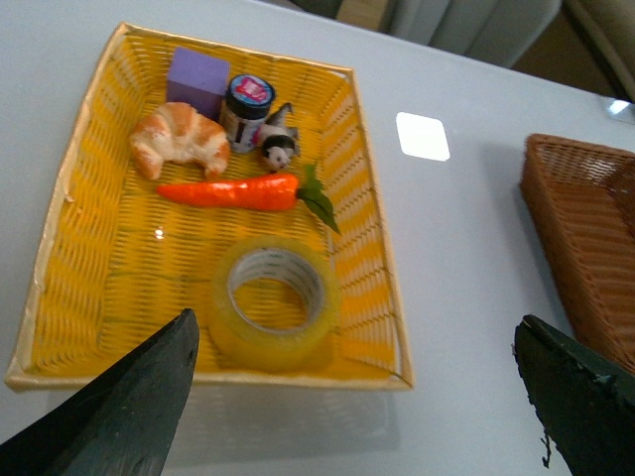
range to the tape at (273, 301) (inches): 15.3
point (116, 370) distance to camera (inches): 2.9
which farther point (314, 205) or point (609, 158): point (609, 158)
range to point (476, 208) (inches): 21.7
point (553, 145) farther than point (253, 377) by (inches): 11.0
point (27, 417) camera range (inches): 11.5
